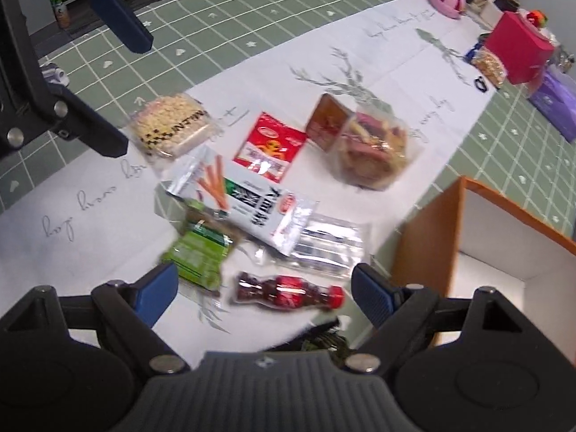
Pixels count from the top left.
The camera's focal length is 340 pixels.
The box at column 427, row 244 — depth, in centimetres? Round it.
27 cm.

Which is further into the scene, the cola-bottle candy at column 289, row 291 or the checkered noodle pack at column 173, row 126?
The checkered noodle pack.

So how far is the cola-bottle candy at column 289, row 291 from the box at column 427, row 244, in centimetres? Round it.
13 cm.

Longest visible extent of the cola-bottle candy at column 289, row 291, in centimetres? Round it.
10 cm.

